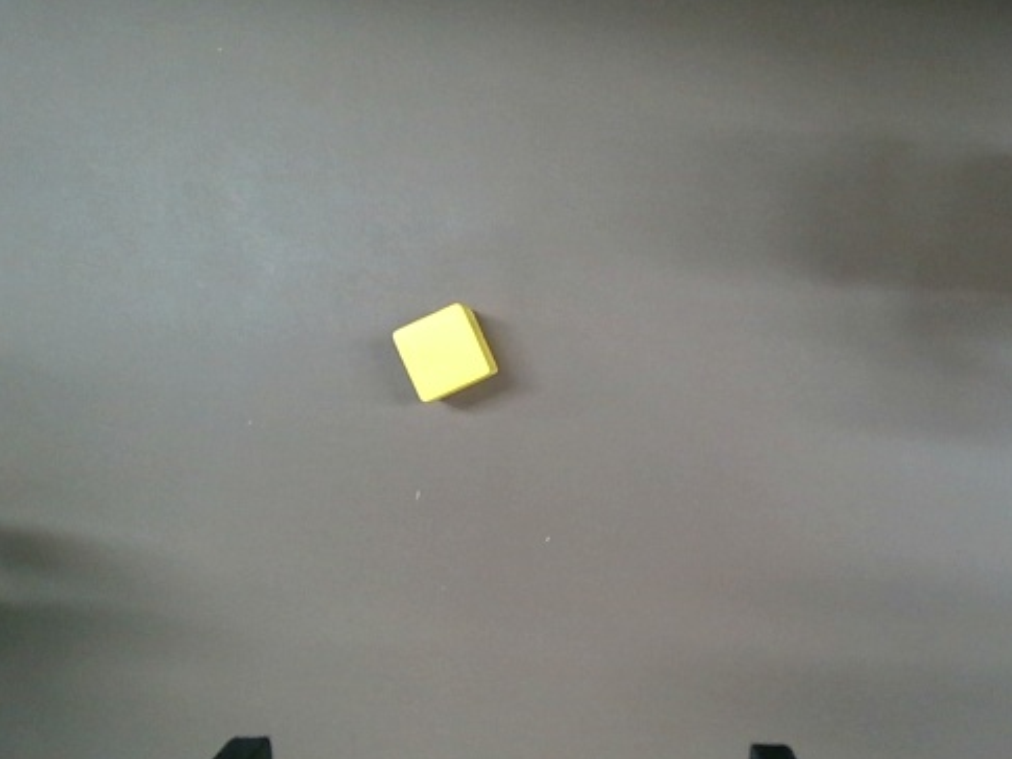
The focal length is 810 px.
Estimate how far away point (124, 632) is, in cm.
59.7
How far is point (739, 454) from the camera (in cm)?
56.9
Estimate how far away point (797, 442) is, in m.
0.567
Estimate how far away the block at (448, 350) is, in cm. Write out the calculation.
Actual size ≈ 5.5 cm
Edge pixels: (406, 369), (484, 334)
Size in the image = √((484 - 406)² + (369 - 334)²) = 85 px
Depth = focal length × actual size / size in the image = 810 × 5.5 / 85 = 52.4 cm
